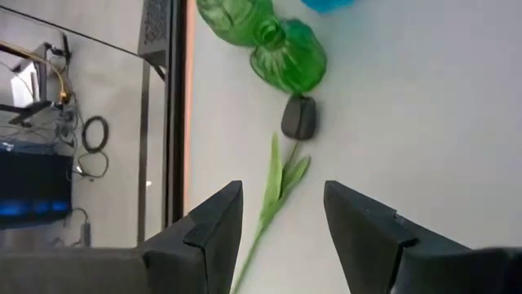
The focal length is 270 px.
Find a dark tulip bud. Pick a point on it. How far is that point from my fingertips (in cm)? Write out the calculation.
Where the fingertips would meet: at (287, 196), depth ~ 11.0 cm
Dark tulip bud: at (299, 117), depth ~ 25.7 cm
Ahead = object depth - fingertip depth = 25.7 - 11.0 = 14.7 cm
Right of the fingertips ~ 2.5 cm
Down from the fingertips ~ -5.1 cm
Total distance = sqrt(ahead**2 + right**2 + down**2) = sqrt(14.7**2 + 2.5**2 + (-5.1)**2) = 15.8 cm
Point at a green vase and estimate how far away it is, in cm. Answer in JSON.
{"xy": [287, 50], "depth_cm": 24.0}
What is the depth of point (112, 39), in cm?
216.1
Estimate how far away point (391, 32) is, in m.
0.257
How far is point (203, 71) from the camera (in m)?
0.369
